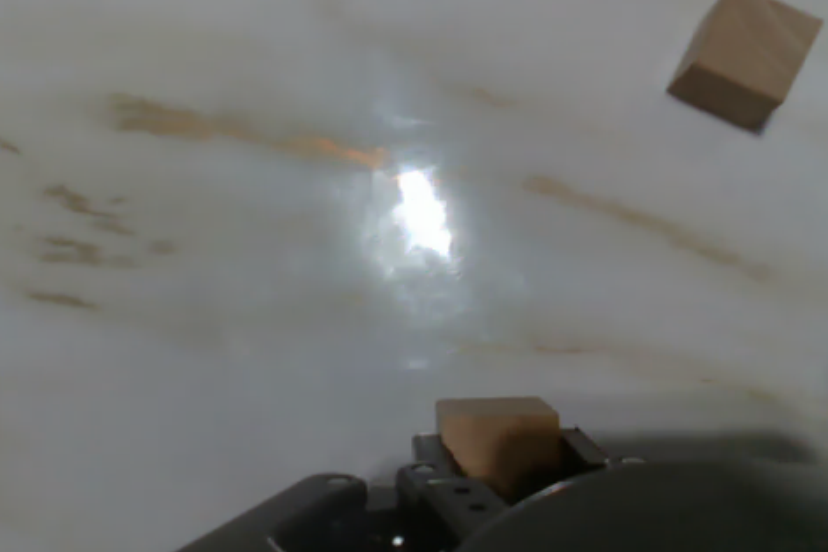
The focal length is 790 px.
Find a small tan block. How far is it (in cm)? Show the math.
Pixel: (755, 36)
Edge pixels: (716, 115), (773, 1)
Span in the image = sqrt((773 - 716)**2 + (115 - 1)**2) = 127 px
Real span ~ 3.8 cm
Depth = focal length * real span / span in the image = 790 * 3.8 / 127 = 23.6 cm
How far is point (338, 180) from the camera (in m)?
0.280
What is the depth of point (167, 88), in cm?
29.0
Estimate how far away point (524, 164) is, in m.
0.273
